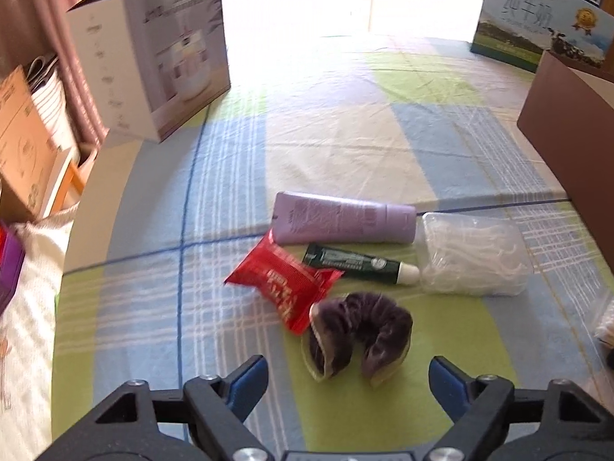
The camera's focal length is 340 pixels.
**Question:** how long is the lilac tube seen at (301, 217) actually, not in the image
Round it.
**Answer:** 11 cm.

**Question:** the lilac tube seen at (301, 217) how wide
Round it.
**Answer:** 3 cm.

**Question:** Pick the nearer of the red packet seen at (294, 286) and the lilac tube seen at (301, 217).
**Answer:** The red packet.

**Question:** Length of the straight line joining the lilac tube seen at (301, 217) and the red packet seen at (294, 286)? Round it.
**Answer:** 7 cm.

